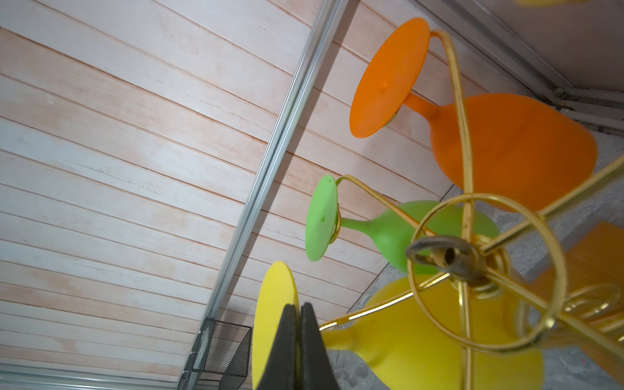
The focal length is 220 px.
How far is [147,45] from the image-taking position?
0.328m

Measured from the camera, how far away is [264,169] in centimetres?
38.4

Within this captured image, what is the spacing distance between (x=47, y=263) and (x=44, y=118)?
35.7cm

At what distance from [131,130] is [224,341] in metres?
0.658

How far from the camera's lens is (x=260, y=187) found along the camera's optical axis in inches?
15.98

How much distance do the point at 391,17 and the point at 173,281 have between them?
711 millimetres

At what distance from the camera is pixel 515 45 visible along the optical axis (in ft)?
1.060

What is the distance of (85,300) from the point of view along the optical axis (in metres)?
0.584

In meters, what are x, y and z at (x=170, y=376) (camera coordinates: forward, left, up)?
(0.773, 0.448, -0.615)

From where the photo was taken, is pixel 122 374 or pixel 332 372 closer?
pixel 332 372

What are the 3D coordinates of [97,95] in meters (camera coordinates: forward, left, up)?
(0.358, 0.329, 0.150)

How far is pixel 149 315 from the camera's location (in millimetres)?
630

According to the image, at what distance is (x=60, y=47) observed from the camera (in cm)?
32.3

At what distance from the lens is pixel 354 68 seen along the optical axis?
36.1cm

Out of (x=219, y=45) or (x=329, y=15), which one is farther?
(x=219, y=45)

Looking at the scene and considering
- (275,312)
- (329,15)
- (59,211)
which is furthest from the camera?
(59,211)

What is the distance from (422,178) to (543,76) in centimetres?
22.8
